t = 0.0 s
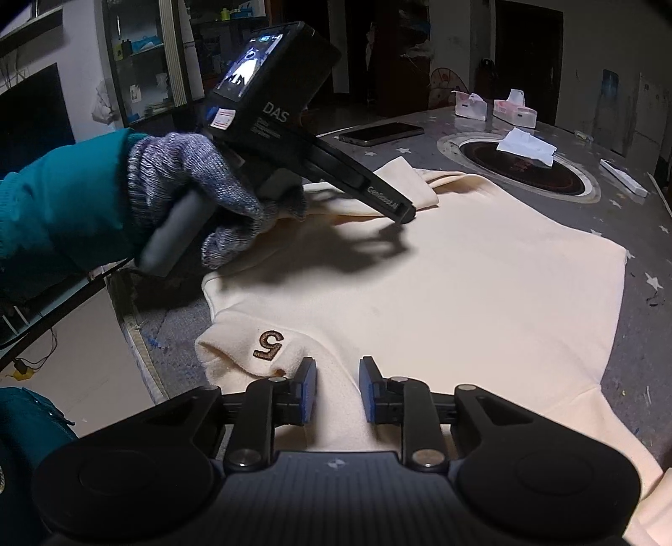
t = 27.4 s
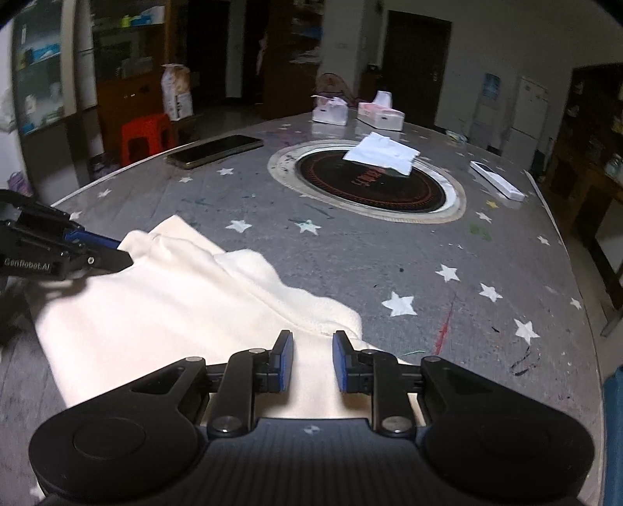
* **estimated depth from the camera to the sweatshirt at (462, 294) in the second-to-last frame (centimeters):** 20.9
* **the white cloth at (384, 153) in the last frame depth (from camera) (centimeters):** 50.7
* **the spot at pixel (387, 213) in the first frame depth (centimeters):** 20.0
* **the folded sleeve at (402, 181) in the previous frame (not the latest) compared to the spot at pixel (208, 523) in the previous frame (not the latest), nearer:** spot at pixel (208, 523) in the previous frame (not the latest)
